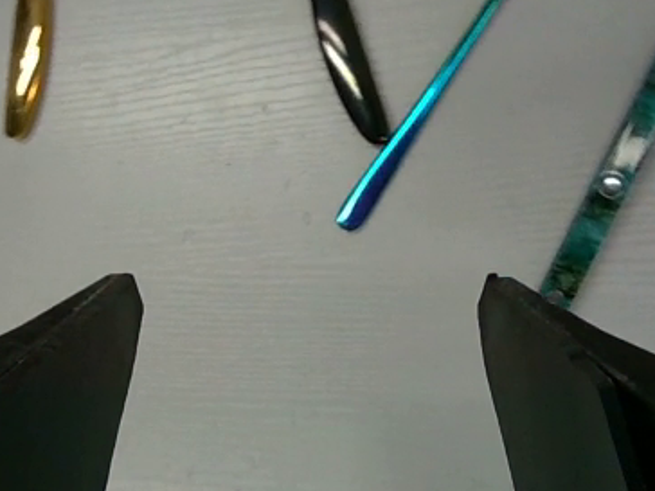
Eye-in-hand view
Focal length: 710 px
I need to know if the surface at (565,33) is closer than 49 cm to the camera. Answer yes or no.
yes
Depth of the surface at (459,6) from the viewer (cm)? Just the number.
27.9
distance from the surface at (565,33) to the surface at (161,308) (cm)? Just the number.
19.9
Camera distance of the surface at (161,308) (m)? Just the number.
0.304
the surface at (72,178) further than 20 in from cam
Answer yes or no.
no
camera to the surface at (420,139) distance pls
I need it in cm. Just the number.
28.2
